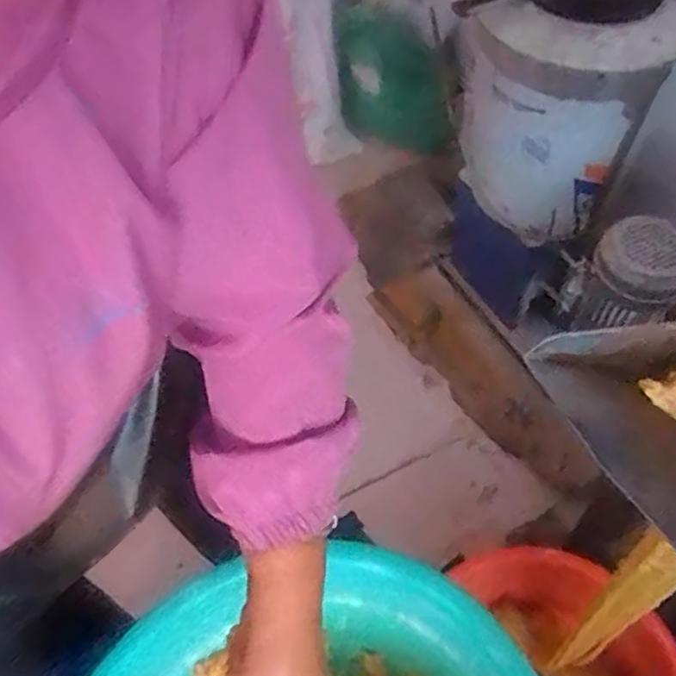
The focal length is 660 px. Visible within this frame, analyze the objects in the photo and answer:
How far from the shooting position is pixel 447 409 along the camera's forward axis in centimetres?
142.9

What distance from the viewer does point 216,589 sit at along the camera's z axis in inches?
26.42

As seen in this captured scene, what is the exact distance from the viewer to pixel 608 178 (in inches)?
42.54

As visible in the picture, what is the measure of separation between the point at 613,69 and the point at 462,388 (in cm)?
73.8

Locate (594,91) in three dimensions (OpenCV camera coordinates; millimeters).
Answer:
(369, -355, 904)

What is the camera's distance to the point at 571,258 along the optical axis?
4.103 feet

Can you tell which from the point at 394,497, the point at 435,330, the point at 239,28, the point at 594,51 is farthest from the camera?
the point at 435,330

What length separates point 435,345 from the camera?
4.900 feet

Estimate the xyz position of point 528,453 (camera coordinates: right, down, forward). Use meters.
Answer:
(0.387, 0.231, 1.308)

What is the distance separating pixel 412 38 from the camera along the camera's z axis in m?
1.622

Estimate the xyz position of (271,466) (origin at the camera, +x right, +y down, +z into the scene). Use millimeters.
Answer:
(-38, 75, 400)

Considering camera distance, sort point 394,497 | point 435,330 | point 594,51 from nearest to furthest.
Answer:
point 594,51, point 394,497, point 435,330

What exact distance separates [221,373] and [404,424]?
1062mm

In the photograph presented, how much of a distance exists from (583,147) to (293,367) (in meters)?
0.859

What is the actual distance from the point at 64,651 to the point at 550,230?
3.295 ft

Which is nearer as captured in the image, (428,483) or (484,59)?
(484,59)

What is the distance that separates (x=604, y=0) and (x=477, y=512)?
962mm

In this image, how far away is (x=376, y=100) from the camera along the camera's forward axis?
67.80 inches

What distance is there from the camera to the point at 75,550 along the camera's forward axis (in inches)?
25.38

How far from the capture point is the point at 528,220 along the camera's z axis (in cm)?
120.6

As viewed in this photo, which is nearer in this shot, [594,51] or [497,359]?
[594,51]

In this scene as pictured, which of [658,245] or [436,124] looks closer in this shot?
[658,245]

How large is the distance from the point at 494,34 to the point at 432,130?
0.692 metres
